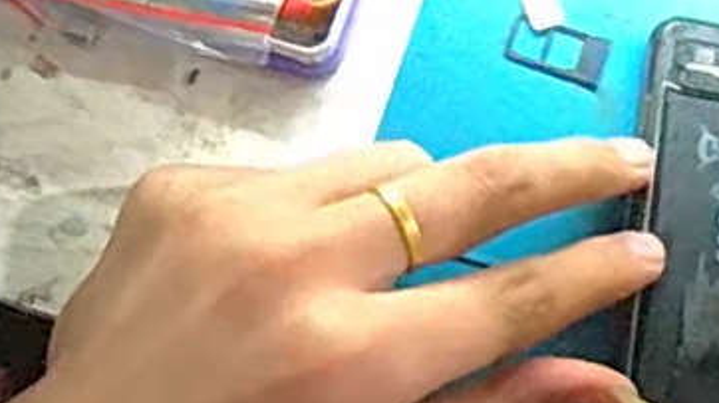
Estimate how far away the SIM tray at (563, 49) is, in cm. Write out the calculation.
Opposite edges: (509, 33), (606, 66)
Physical size ≈ 2.9 cm
Size in the image = sqrt((606 - 509)^2 + (66 - 33)^2) = 102 px
Focal length ≈ 1120 px
Distance = focal length * physical size / size in the image = 1120 * 2.9 / 102 = 31.8 cm
